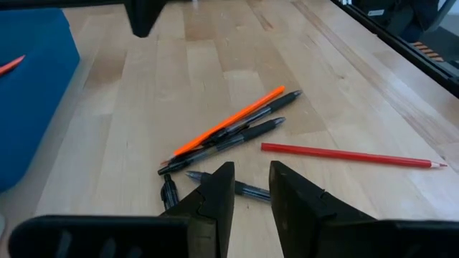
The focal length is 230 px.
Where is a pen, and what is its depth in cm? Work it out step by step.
Location: (260, 129)
Edges: (158, 173), (285, 118)
Apparent size = sqrt((285 - 158)^2 + (173 - 118)^2) = 138 px
True size ≈ 14.2 cm
Distance from the camera = focal length * true size / apparent size = 230 * 14.2 / 138 = 23.7 cm
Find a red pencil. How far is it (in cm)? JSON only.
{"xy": [268, 147], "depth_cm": 23.2}
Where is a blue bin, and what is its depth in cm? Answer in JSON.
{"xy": [41, 92], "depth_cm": 24.4}
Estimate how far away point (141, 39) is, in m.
0.392
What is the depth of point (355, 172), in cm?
21.5
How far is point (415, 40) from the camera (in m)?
1.125
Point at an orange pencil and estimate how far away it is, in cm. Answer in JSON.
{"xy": [273, 94], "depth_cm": 28.3}
